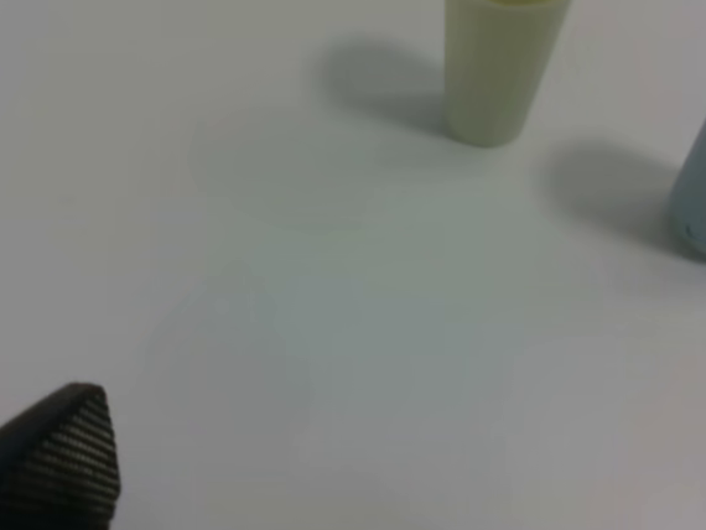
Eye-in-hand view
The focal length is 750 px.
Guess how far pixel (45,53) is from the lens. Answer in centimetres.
I'd estimate 52.1 cm.

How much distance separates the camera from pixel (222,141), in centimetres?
Roughly 47.2 cm.

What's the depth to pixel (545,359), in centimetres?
Somewhere near 37.8 cm.

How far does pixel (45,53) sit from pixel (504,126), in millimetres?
Approximately 315 mm.

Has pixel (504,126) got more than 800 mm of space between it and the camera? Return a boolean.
false

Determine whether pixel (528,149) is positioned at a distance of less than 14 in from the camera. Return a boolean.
false

